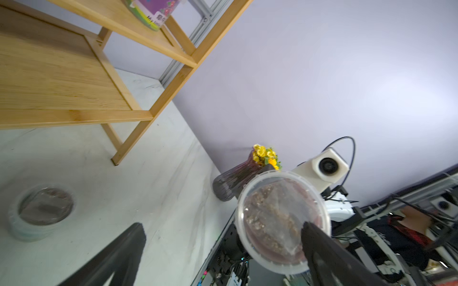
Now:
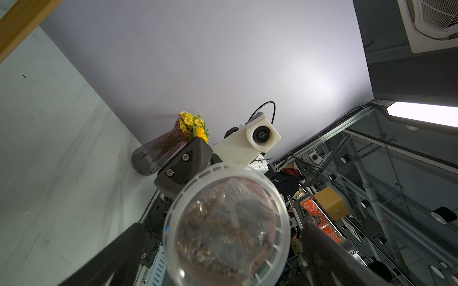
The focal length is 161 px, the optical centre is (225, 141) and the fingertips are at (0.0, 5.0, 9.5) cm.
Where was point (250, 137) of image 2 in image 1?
[315, 167]
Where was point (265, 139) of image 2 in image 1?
[332, 170]
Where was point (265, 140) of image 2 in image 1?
[332, 172]
